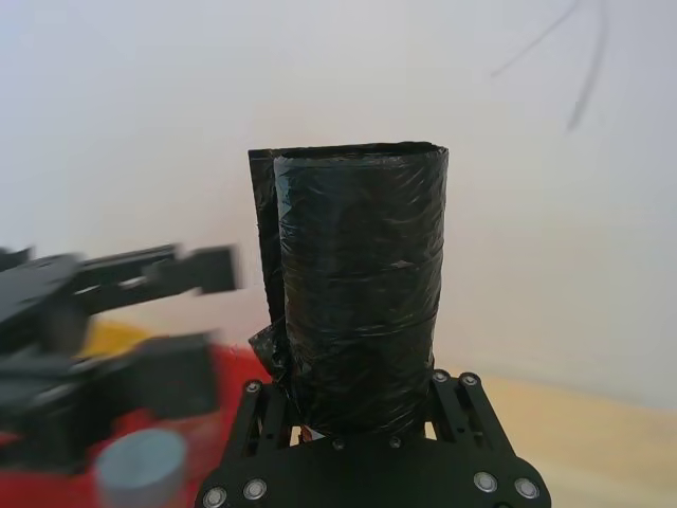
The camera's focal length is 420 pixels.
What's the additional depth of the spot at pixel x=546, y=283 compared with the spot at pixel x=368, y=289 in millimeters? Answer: 269
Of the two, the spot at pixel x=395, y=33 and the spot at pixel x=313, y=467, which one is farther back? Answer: spot at pixel x=395, y=33
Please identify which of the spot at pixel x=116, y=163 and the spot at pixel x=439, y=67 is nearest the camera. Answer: spot at pixel x=439, y=67
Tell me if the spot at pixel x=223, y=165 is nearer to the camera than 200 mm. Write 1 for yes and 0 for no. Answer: 0
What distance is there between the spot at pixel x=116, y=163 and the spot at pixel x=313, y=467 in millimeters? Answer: 511
